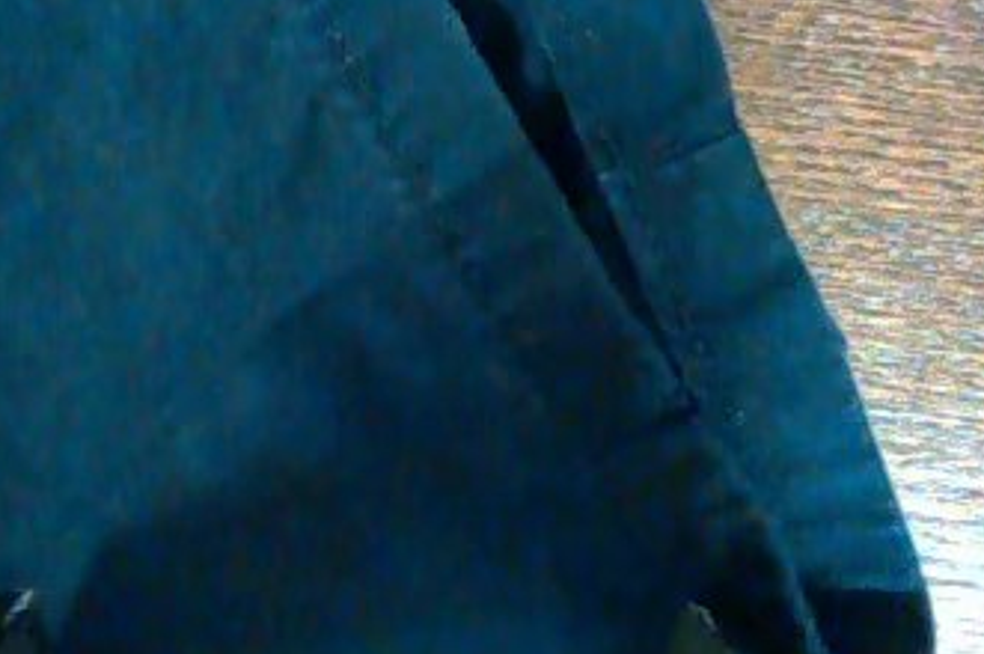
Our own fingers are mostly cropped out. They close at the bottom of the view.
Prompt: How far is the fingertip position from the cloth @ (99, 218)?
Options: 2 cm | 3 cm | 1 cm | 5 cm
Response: 5 cm

